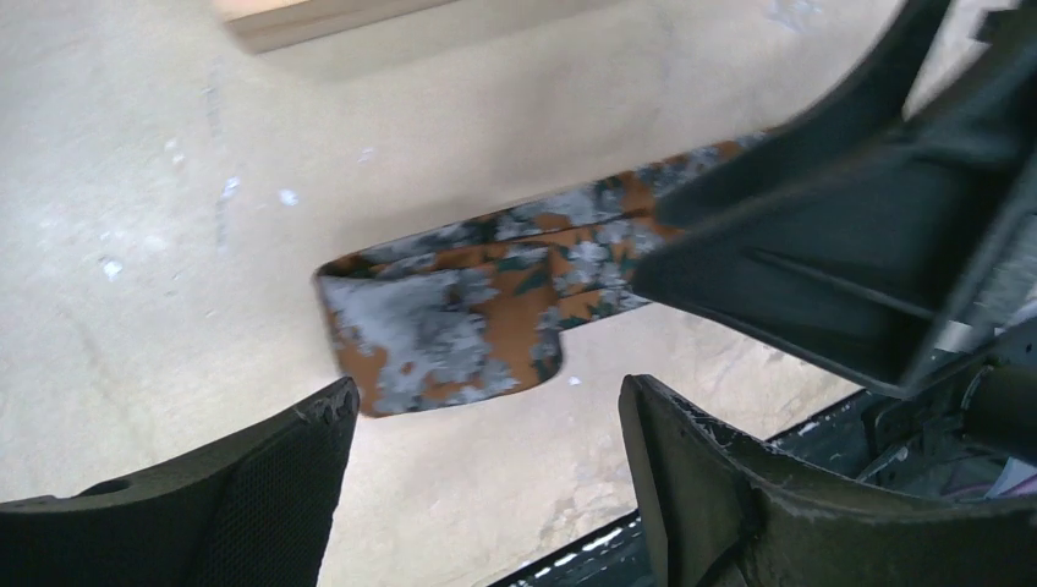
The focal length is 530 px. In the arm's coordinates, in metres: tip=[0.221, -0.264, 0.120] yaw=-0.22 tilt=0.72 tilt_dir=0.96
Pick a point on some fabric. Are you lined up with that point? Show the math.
Fabric: pixel (455, 300)
Going straight down, the gripper lands at: (461, 342)
Error right in the image ≈ -0.002 m
Error up in the image ≈ 0.016 m
Image right, in the arm's axes = (cos(yaw), sin(yaw)) = (cos(-0.22), sin(-0.22)) = (0.976, -0.218)
Image up, in the arm's axes = (-sin(yaw), cos(yaw)) = (0.218, 0.976)
Move = error right × image right + error up × image up = -0.002 × (0.976, -0.218) + 0.016 × (0.218, 0.976) = (0.002, 0.016) m
Goal = tip + move = (0.221, -0.264) + (0.002, 0.016) = (0.223, -0.248) m
Length of the move = √(0.002² + 0.016²) = 0.016 m
Lined up (within 0.02 m)? 0.016 < 0.02, so yes
